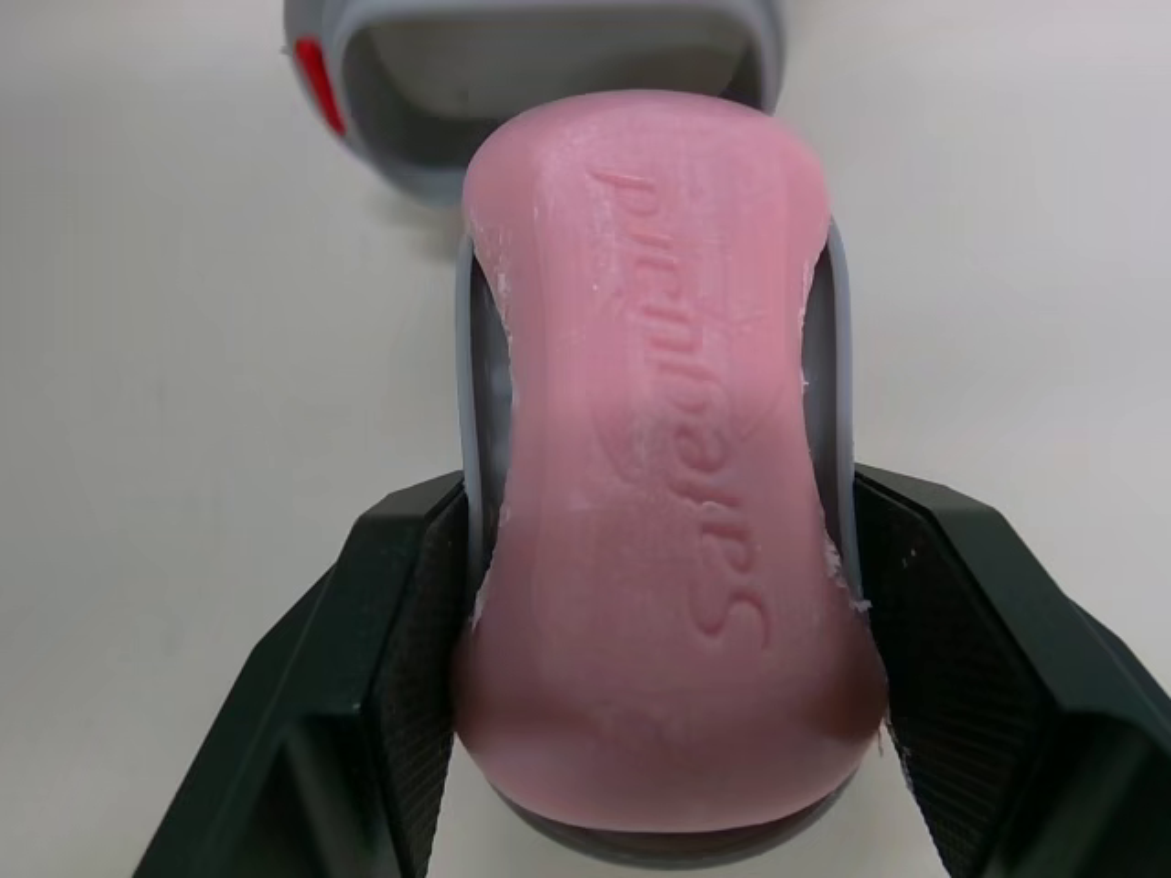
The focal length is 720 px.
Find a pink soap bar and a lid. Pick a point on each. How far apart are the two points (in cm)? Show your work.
Pink soap bar: pixel (668, 668), depth ~ 7.0 cm
Lid: pixel (412, 81), depth ~ 9.8 cm
Difference across the image ~ 8.0 cm
Depth difference = 9.8 - 7.0 = 2.8 cm
Total distance = sqrt(difference across the image**2 + depth difference**2) = sqrt(8.0**2 + 2.8**2) = 8.5 cm
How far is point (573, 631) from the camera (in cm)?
7.1
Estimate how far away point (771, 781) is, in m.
0.069
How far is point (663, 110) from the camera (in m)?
0.082
